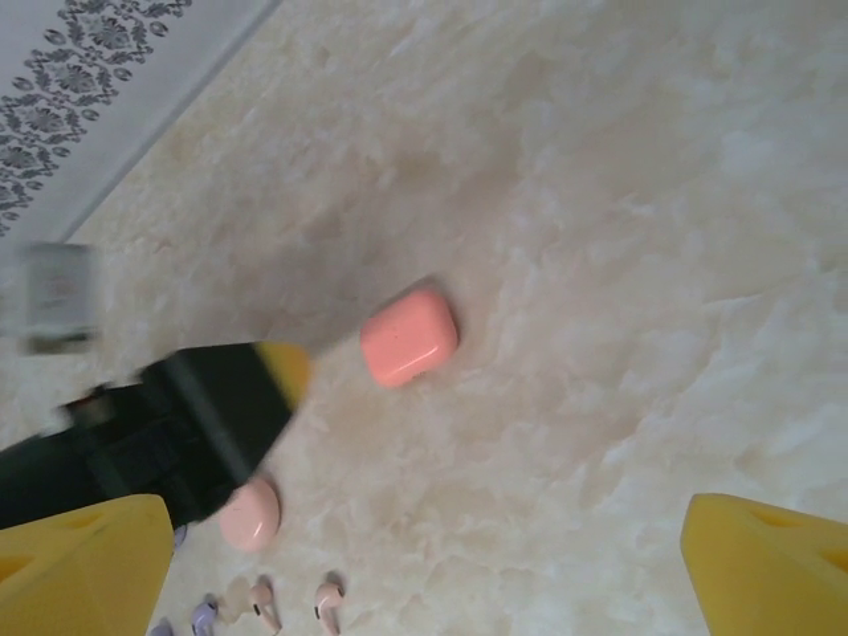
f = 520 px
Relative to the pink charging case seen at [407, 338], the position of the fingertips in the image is lower.
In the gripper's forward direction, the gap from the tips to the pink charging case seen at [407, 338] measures 190 mm.
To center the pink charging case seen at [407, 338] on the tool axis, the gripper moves 9 mm to the left and 62 mm down.
